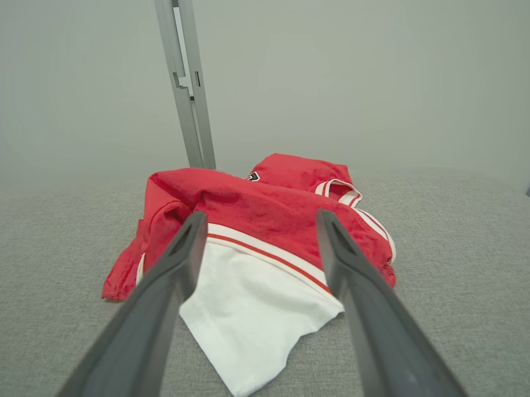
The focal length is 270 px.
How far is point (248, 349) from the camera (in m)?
0.194
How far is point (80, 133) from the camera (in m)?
0.739
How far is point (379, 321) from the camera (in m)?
0.064
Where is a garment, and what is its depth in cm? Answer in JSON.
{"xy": [263, 301], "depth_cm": 22.3}
